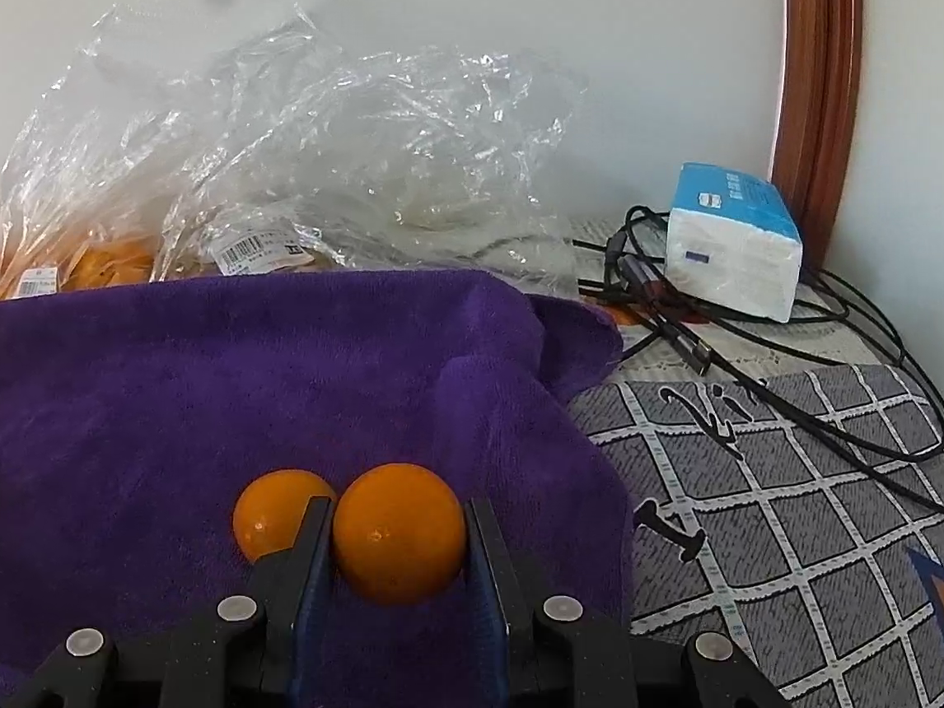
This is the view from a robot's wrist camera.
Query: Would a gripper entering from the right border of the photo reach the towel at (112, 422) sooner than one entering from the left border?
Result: No.
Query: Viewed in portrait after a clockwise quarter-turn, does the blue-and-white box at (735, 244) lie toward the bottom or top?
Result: Bottom.
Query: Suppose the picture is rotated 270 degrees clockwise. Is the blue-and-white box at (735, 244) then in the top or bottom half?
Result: Top.
